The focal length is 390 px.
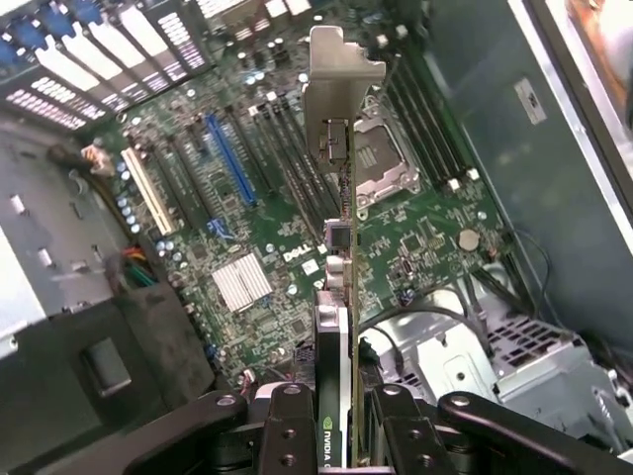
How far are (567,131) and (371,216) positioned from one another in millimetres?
174

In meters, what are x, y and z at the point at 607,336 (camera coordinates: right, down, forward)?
(0.227, 0.074, 0.300)

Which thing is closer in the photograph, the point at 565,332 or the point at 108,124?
the point at 565,332

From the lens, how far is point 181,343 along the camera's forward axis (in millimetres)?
312

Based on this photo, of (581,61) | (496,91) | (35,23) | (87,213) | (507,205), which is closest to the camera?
(35,23)

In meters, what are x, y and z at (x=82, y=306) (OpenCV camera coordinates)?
(-0.155, 0.043, 0.257)

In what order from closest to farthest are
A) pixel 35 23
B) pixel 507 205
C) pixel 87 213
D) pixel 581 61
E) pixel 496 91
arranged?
pixel 35 23 → pixel 496 91 → pixel 87 213 → pixel 507 205 → pixel 581 61

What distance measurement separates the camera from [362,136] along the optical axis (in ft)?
1.207

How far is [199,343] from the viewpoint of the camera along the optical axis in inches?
13.52

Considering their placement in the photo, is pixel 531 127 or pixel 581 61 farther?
pixel 581 61

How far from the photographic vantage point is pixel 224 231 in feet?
1.207

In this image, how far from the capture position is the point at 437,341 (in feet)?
0.960

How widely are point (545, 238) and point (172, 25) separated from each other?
0.338 m

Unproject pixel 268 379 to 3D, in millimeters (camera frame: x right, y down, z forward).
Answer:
(-45, 131, 371)

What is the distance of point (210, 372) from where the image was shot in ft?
1.112

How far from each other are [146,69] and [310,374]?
0.308 meters

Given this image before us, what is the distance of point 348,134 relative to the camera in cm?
14.7

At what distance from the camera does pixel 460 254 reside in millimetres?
373

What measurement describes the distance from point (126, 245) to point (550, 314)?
0.406 metres

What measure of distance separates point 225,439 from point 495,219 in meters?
0.348

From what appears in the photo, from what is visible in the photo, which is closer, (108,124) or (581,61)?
(108,124)

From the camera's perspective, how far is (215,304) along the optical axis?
371 mm

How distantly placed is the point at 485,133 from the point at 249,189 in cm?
21.5
